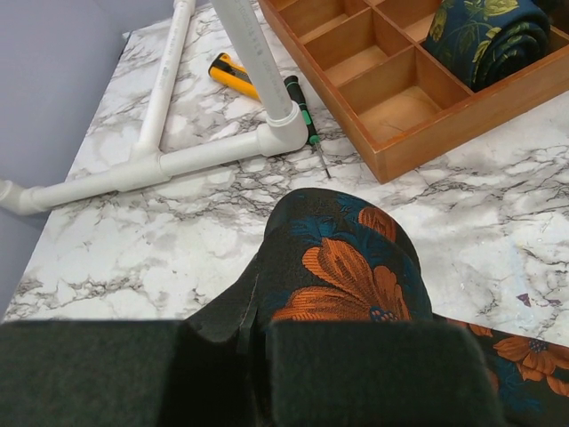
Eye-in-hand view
Along the camera's viewing axis, the spot at column 195, row 214 is 37.0 cm out.
Between the spot at column 364, row 307 and the spot at column 9, row 195, the more distant from the lens is the spot at column 9, row 195.
The depth of the spot at column 131, row 284 is 35.5 cm.
The camera depth at the spot at column 157, row 24 is 61.0 cm.
Between the spot at column 300, row 107 and the spot at column 548, row 341, the one more in the foreground is the spot at column 548, row 341.
The spot at column 131, row 284 lies at a distance from the spot at column 9, row 195 of about 22.3 cm.
From the spot at column 157, row 24 to the spot at column 195, row 214 it is 43.4 cm.
